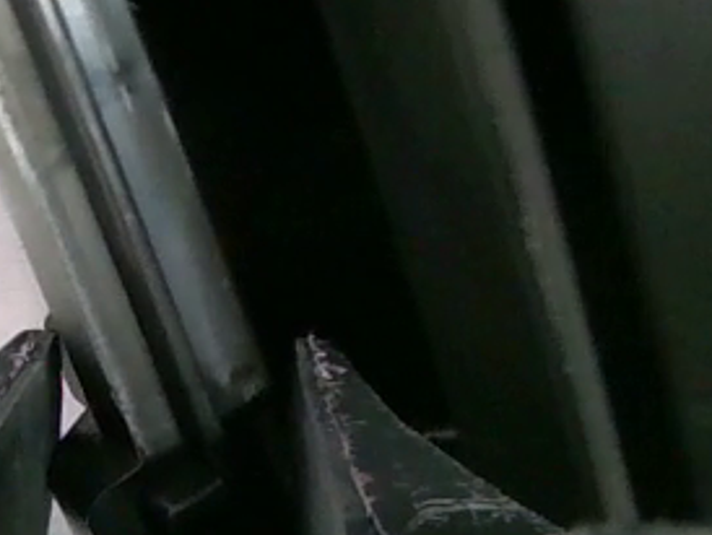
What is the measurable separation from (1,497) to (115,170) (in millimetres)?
40

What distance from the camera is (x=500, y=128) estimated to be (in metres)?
0.13

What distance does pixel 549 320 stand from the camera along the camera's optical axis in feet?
0.45

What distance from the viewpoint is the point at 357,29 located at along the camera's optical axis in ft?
0.44

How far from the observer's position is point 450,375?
148 mm

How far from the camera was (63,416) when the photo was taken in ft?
0.45

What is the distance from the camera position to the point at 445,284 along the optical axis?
14.3cm

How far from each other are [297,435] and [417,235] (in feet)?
0.10

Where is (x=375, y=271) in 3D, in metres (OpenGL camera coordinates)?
(0.002, 0.000, -0.148)

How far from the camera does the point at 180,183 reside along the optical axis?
0.12m

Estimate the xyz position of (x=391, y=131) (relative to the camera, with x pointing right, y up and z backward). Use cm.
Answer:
(0.4, 1.8, -13.8)

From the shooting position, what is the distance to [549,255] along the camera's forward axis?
0.444 feet

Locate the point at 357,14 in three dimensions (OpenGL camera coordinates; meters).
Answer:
(0.000, 0.033, -0.133)

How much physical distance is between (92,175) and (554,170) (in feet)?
0.19

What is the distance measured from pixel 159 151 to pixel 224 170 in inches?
1.11

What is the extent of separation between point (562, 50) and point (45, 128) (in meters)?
0.06

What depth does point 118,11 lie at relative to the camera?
0.12 m
